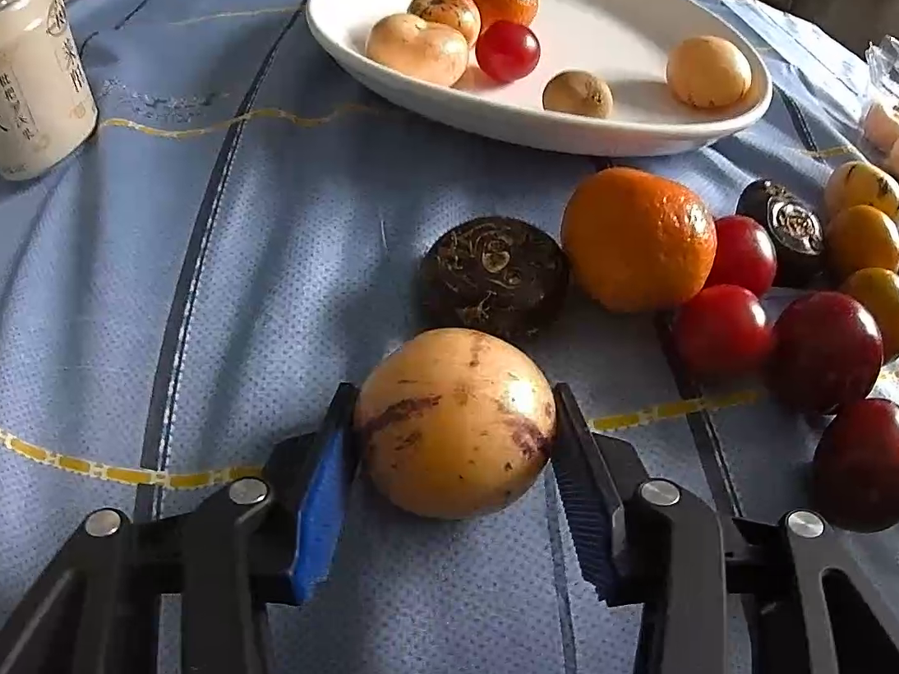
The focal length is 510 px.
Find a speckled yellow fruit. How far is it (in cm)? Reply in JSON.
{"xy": [454, 424], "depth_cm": 9.5}
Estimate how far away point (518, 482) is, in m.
0.098
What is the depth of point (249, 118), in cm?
21.3
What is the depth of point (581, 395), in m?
0.139
